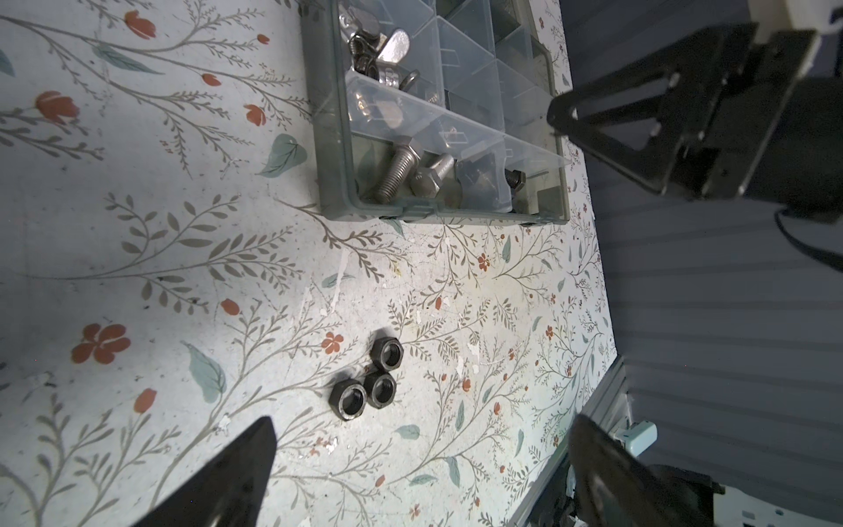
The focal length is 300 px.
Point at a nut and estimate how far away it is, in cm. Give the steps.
Position in the image: (379, 383)
Endpoints: (375, 371), (386, 406)
Size in the image = sqrt((386 - 375)**2 + (406 - 371)**2) = 37 px
Actual size ~ 2.4 cm
Depth = focal length * actual size / size in the image = 300 * 2.4 / 37 = 19.5 cm
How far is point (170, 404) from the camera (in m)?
0.138
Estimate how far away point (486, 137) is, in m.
0.249
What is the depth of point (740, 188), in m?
0.140
